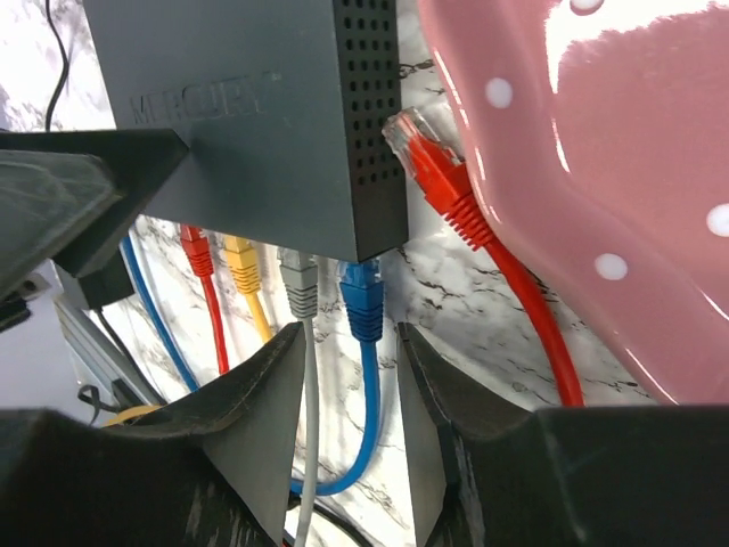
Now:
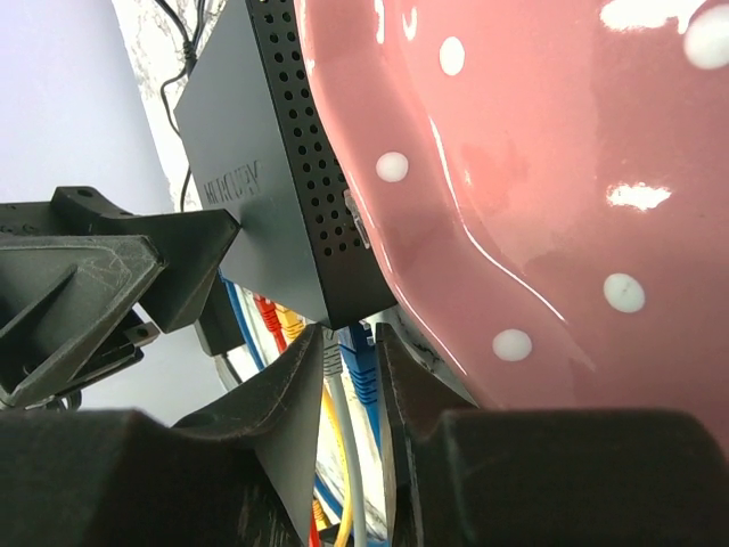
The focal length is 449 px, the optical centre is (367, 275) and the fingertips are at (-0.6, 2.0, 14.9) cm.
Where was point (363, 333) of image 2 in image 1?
[372, 271]
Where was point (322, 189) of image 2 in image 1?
[363, 113]
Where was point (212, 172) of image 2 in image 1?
[154, 84]
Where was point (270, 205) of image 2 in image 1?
[277, 126]
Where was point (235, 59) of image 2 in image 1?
out of view
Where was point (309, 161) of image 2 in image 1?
[356, 79]
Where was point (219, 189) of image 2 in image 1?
[165, 105]
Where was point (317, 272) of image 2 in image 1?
[351, 202]
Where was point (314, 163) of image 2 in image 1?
[360, 82]
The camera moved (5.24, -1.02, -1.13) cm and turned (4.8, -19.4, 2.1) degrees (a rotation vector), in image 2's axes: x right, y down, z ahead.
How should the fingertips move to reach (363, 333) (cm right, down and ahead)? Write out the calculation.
Match in image 1: (372, 271)
Lens distortion: small
With the camera's turn undone = (372, 271) rotated by (-4.8, 19.4, -2.1) degrees = (532, 307)
Disparity in x = 532 − 363 = 169 px
Pixels from centre = 532 − 367 = 165 px
Depth = (focal length × move right − pixels from centre × move ahead) / disparity = (449 × 5.24 − 165 × (-1.13)) / 169 = (2352.76 − (-186.45)) / 169 = 2539.21 / 169 = 15.0 cm
Right of the camera = (x − centre x) × depth / focal length = (363 − 367) × 15.0 / 449 = -0.1 cm
Down from the camera = (y − centre y) × depth / focal length = (333 − 275) × 15.0 / 449 = 1.9 cm
Offset = (right, down, depth) − fingertips = (-0.1, 1.9, 15.0) − (-0.6, 2.0, 14.9) = (0.5, -0.1, 0.1) cm
Between the fingers? yes
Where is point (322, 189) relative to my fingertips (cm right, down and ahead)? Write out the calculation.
Match in image 1: (363, 113)
Lens distortion: small
With the camera's turn undone = (363, 113) rotated by (-4.8, 19.4, -2.1) degrees = (513, 145)
Disparity in x = 513 − 322 = 191 px
Pixels from centre = 513 − 367 = 146 px
Depth = (focal length × move right − pixels from centre × move ahead) / disparity = (449 × 5.24 − 146 × (-1.13)) / 191 = (2352.76 − (-164.98)) / 191 = 2517.74 / 191 = 13.2 cm
Right of the camera = (x − centre x) × depth / focal length = (322 − 367) × 13.2 / 449 = -1.3 cm
Down from the camera = (y − centre y) × depth / focal length = (189 − 275) × 13.2 / 449 = -2.5 cm
Offset = (right, down, depth) − fingertips = (-1.3, -2.5, 13.2) − (-0.6, 2.0, 14.9) = (-0.7, -4.5, -1.7) cm
Between the fingers? no
